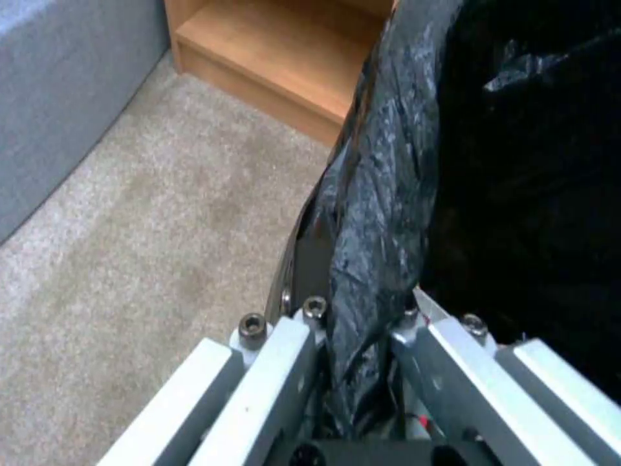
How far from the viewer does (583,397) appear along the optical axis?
68 millimetres

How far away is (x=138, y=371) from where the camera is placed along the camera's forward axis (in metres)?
0.373

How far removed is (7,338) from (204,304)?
0.223 metres

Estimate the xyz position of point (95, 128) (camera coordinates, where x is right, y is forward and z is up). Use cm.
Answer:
(-34.7, 50.3, 12.3)

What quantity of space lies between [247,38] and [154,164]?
24.9cm

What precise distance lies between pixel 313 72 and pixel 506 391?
565 millimetres

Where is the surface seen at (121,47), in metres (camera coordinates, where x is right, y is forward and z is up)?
(-0.312, 0.515, 0.226)

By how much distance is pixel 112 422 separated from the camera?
34.6 centimetres

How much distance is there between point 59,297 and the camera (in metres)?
0.398

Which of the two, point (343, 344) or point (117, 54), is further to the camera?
point (117, 54)

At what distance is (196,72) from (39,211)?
0.322 metres

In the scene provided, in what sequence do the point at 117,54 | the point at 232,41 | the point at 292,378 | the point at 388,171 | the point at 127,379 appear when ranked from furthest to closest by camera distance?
1. the point at 232,41
2. the point at 117,54
3. the point at 127,379
4. the point at 388,171
5. the point at 292,378

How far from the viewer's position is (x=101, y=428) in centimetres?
34.2

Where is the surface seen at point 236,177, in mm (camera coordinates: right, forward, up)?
(-125, 531, 68)

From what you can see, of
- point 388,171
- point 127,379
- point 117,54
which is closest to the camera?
point 388,171

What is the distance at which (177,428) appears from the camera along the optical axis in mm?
64

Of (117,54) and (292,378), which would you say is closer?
(292,378)

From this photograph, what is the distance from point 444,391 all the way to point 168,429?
66 millimetres

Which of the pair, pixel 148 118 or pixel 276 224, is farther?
pixel 148 118

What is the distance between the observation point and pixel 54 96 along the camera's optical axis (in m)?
0.423

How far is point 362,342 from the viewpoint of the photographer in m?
0.094

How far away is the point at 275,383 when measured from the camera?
0.074 metres
